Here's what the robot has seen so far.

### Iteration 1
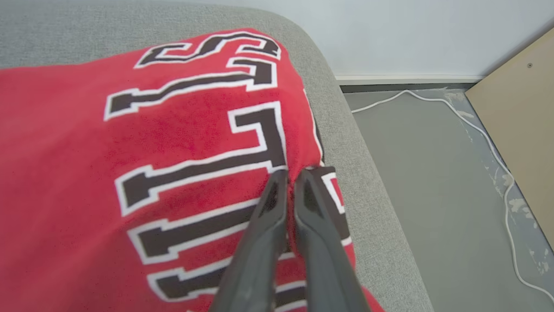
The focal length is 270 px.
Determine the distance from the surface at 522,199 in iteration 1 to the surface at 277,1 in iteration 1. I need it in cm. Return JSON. {"answer_cm": 83.1}
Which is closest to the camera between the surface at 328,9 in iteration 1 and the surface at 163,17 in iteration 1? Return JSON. {"answer": "surface at 163,17 in iteration 1"}

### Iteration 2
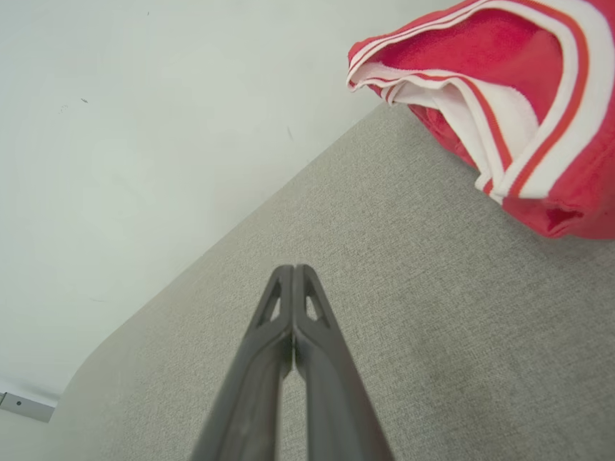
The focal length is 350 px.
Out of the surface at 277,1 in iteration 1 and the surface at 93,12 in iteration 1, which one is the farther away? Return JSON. {"answer": "surface at 277,1 in iteration 1"}
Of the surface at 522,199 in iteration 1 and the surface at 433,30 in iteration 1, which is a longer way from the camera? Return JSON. {"answer": "surface at 522,199 in iteration 1"}
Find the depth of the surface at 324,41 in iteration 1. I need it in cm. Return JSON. {"answer_cm": 53.1}
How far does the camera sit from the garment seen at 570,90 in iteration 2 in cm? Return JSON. {"answer_cm": 12.0}
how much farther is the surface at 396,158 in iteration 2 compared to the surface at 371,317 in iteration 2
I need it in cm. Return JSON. {"answer_cm": 8.0}
